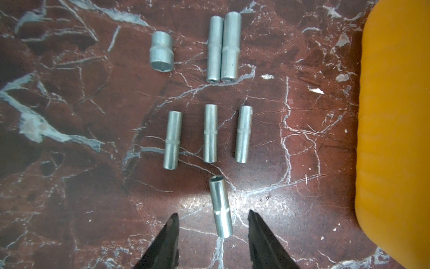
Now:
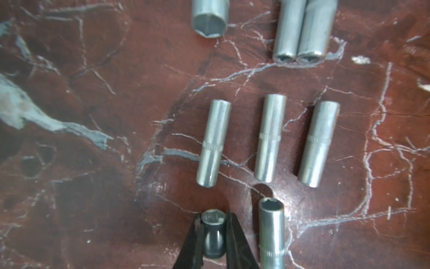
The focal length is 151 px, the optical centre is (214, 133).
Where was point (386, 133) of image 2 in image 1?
[293, 123]
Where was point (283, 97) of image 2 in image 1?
[214, 105]
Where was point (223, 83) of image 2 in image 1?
[177, 99]
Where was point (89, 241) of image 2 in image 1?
[90, 220]
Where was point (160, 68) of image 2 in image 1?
[134, 94]
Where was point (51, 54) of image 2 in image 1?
[61, 91]
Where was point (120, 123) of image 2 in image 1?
[109, 132]
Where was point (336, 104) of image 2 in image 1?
[249, 107]
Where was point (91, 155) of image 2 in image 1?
[90, 156]
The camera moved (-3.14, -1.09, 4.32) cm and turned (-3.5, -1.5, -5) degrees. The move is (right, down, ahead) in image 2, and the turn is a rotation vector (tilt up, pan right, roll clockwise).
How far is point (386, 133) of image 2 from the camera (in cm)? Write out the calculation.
Match in image 1: (293, 123)
Lens distortion: small
Corrected for the turn = (293, 123) rotated by (3.5, 1.5, 5) degrees = (299, 121)
Shift in x = 299 - 386 = -87 px
Pixels from centre = 299 - 214 = 85 px
Depth = (focal length × move right - pixels from centre × move ahead) / shift = (151 × (-3.14) - 85 × 4.32) / (-87) = (-474.14 - 367.2) / (-87) = -841.34 / (-87) = 9.7 cm
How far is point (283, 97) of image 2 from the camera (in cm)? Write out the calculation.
Match in image 1: (214, 105)
Lens distortion: small
Corrected for the turn = (214, 105) rotated by (3.5, 1.5, 5) degrees = (221, 96)
Shift in x = 221 - 283 = -62 px
Pixels from centre = 221 - 214 = 7 px
Depth = (focal length × move right - pixels from centre × move ahead) / shift = (151 × (-3.14) - 7 × 4.32) / (-62) = (-474.14 - 30.24) / (-62) = -504.38 / (-62) = 8.1 cm
